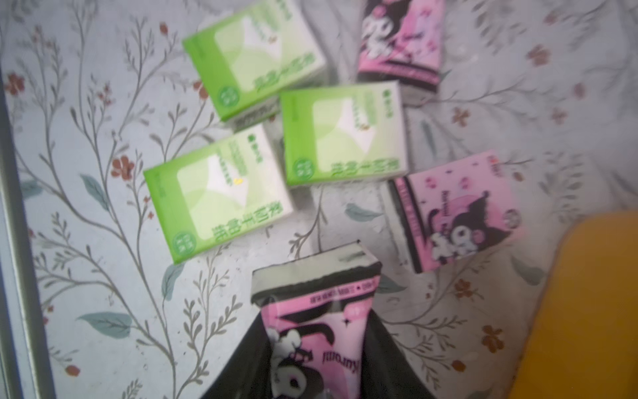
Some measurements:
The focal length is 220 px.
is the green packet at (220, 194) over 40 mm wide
yes
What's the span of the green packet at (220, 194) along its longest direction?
72 mm
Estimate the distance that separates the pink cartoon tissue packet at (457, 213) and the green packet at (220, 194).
136 mm
